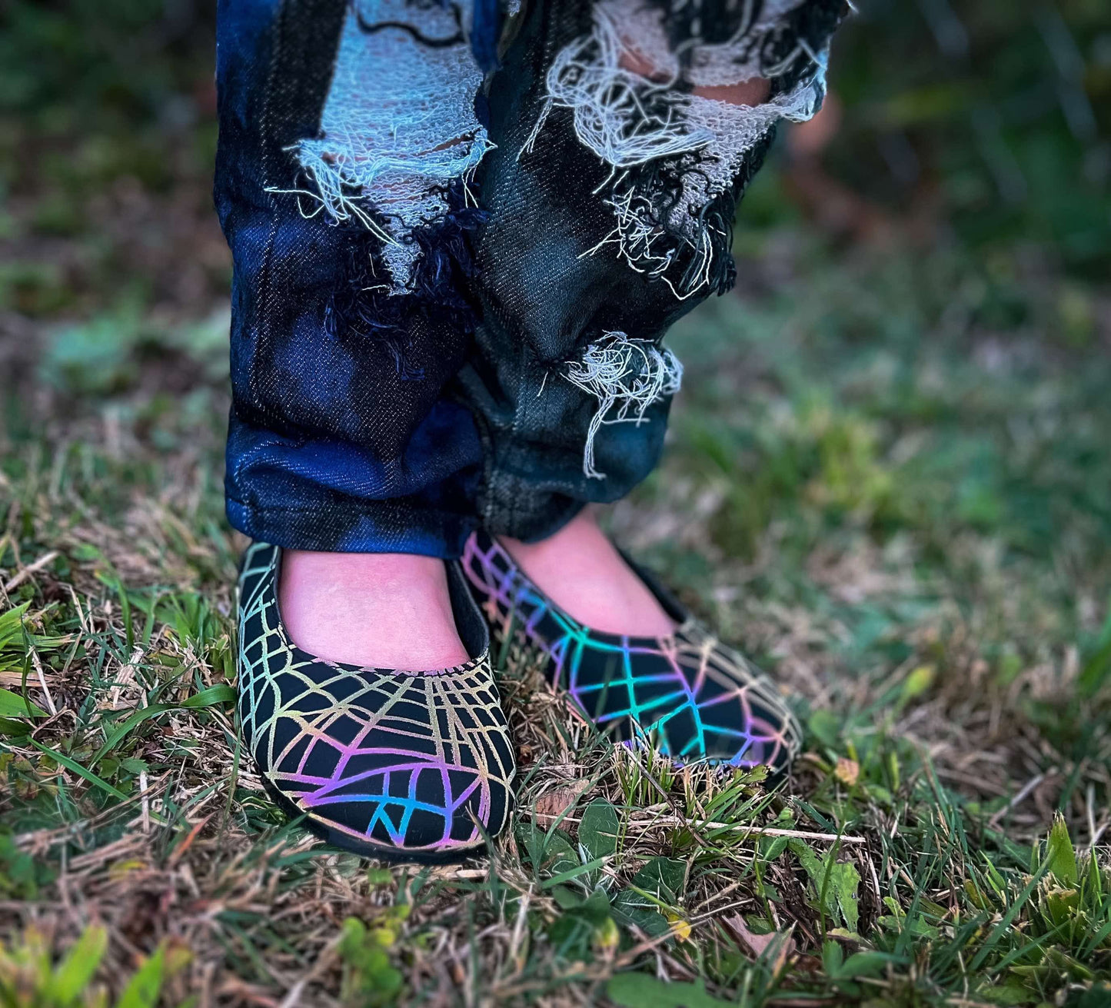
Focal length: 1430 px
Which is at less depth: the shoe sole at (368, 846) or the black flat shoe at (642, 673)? the shoe sole
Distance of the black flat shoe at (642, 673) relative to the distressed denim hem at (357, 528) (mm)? about 104 mm
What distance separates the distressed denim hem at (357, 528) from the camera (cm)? about 44.1 cm
